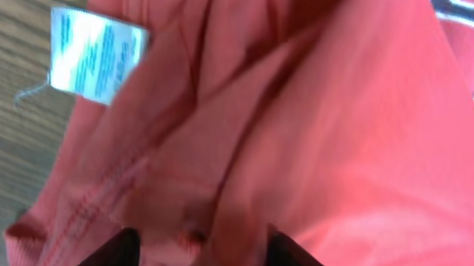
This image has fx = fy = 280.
Not the length, the width: how wide is the small white tag? Tell me briefly.
roughly 3.3 cm
i need the depth for the small white tag
Tell me briefly.
Roughly 11.1 cm from the viewpoint.
